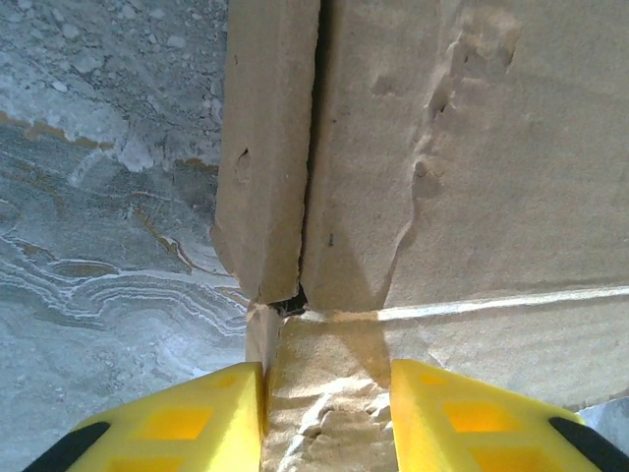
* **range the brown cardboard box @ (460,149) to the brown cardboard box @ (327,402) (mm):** 65
